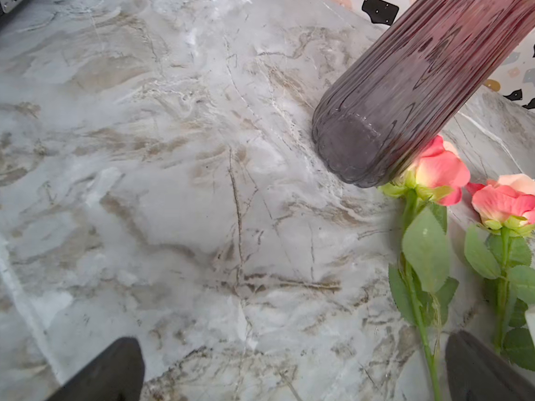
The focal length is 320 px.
Input: What is the depth gap between the gripper fingertips and the pink rose at (507, 201), along the approach direction only? Report lengths in cm. A rough figure will do. Return JSON.
Output: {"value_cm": 21}
Input: The pink rose at (507, 201), left or right of the fingertips, and how much? Report lengths in cm. A rough figure will do. Return JSON. Count right as positive.
Output: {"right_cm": 22}
